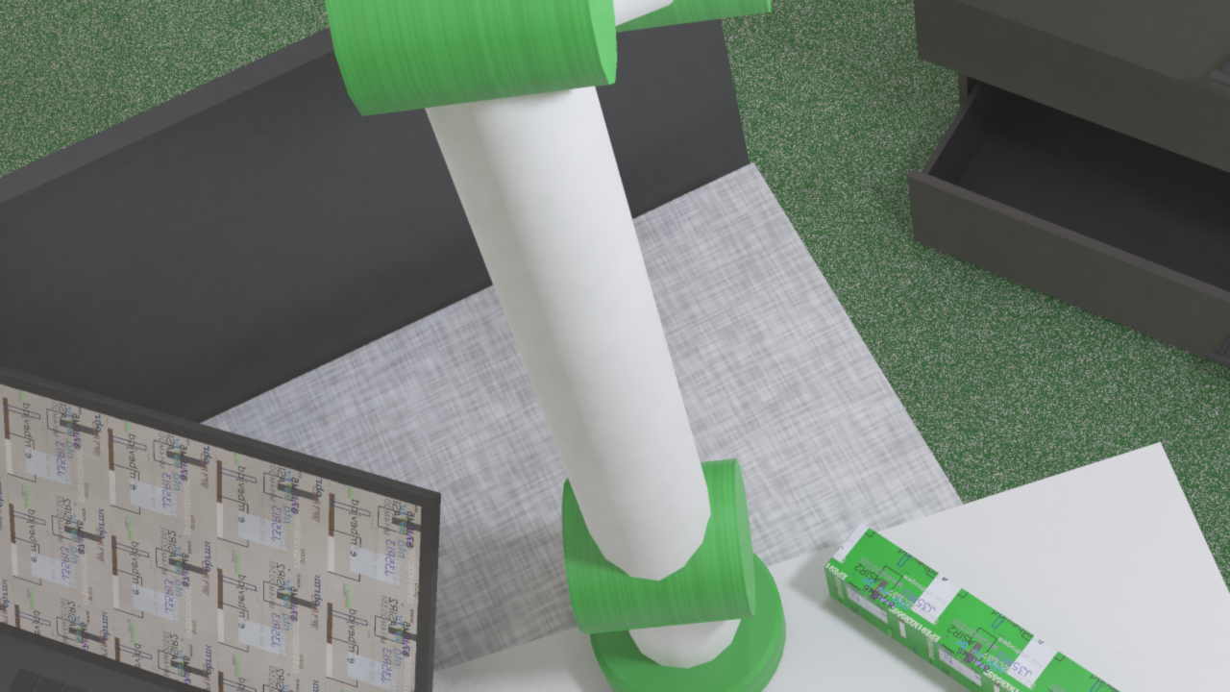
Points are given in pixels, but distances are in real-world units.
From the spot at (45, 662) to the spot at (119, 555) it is 0.12 metres.
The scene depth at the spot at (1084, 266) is 2.49 metres.
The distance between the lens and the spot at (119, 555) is 1.50 metres.
